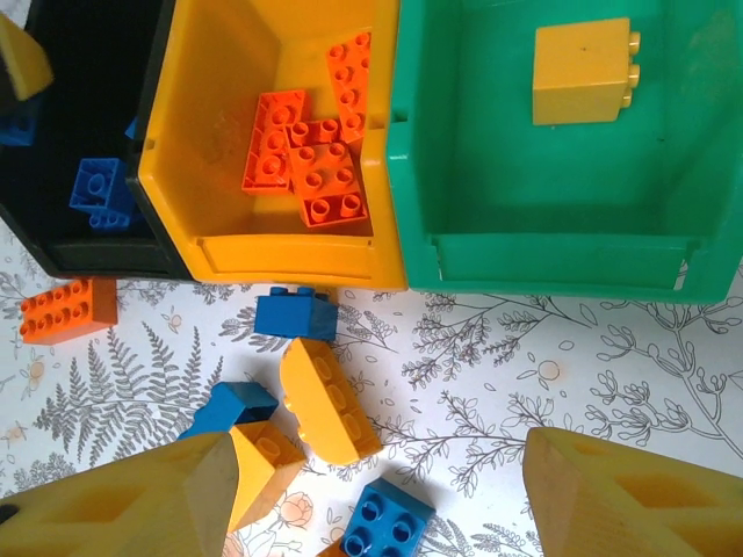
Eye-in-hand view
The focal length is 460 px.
If the arm carries something sideways from the curved yellow brick near (327, 399) to the red-orange block near (67, 311), which direction does it move across the picture, left or right?
Answer:
left
To tow the red-orange block near (67, 311) toward the nearer side edge of the picture, do you pull it left?
Answer:
yes
If this photo were rotated 180 degrees, which side would the green bin near (547, 261) be on, left or right?
Answer:
left
After mirroring the image left-to-right, which would appear higher, the red-orange block near (67, 311) or the curved yellow brick near (327, 399)?
Answer:
the red-orange block
